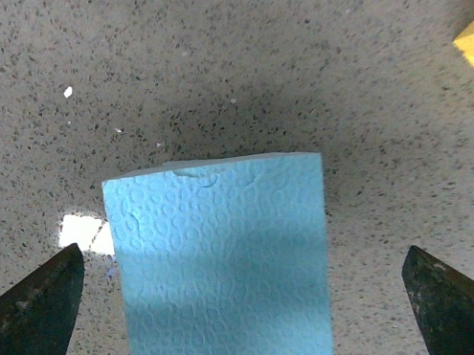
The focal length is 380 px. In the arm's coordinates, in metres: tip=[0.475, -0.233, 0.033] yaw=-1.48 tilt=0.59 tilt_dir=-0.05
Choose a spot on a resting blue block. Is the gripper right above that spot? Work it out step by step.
Resting blue block: pixel (220, 239)
Going straight down, the gripper lands at: (243, 259)
Error right in the image ≈ -0.007 m
Error up in the image ≈ 0.006 m
Image right, in the arm's axes = (cos(yaw), sin(yaw)) = (cos(-1.48), sin(-1.48)) = (0.091, -0.996)
Image up, in the arm's axes = (-sin(yaw), cos(yaw)) = (0.996, 0.091)
Move = error right * image right + error up * image up = -0.007 * (0.091, -0.996) + 0.006 * (0.996, 0.091) = (0.005, 0.008) m
New position = tip + move = (0.475, -0.233) + (0.005, 0.008) = (0.480, -0.225) m
Length of the move = sqrt(0.005^2 + 0.008^2) = 0.009 m
Lined up (within 0.02 m)? 0.009 < 0.02, so yes
